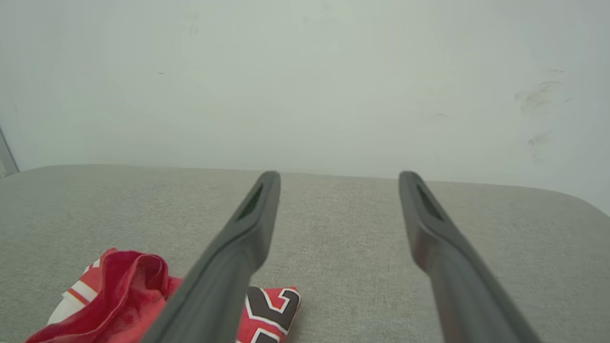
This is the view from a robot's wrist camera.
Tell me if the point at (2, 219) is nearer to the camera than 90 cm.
Yes.
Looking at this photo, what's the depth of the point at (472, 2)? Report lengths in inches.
The point at (472, 2) sits about 20.8 in away.
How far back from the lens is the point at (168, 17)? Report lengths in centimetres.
68.9 cm.
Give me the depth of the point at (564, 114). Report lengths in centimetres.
It's about 55.9 cm away.
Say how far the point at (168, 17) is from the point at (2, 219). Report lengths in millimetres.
About 493 mm, straight-line.
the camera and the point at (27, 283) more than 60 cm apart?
No.
